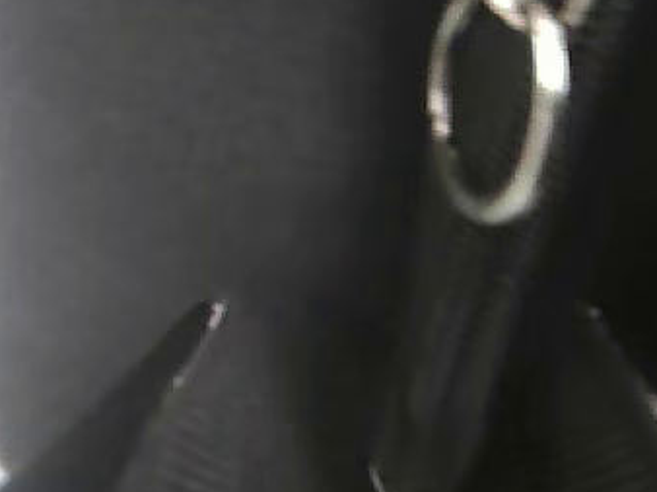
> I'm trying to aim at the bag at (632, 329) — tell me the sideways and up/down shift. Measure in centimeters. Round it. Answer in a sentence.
Centering the claw on the bag at (632, 329) means moving it 3 centimetres right and 1 centimetre up.
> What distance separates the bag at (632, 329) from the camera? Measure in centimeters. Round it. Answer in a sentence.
In this image, the depth of the bag at (632, 329) is roughly 11 centimetres.
